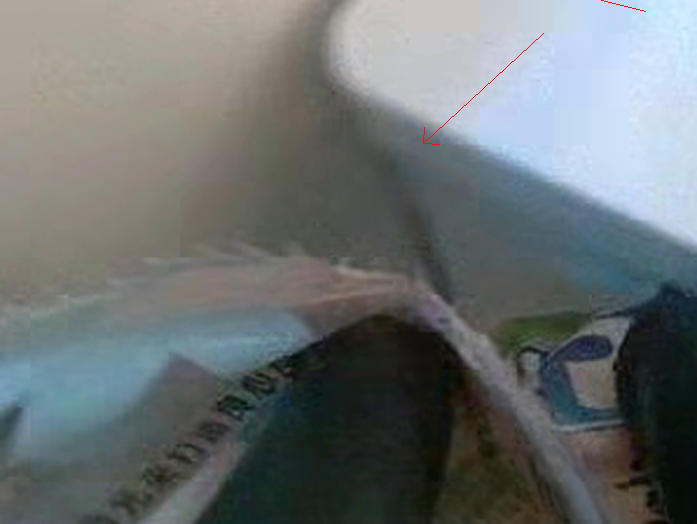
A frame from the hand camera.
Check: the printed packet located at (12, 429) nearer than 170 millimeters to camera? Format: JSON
{"estimate": true}

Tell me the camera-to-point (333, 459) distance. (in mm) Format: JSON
{"estimate_mm": 72}

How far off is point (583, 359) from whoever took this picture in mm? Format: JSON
{"estimate_mm": 90}

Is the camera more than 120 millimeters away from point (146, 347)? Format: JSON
{"estimate": false}

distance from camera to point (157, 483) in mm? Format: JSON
{"estimate_mm": 84}

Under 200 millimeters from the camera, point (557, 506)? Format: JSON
{"estimate": true}

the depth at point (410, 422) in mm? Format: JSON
{"estimate_mm": 76}

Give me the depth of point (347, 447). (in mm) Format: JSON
{"estimate_mm": 73}

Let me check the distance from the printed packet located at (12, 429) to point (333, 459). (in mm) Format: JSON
{"estimate_mm": 27}

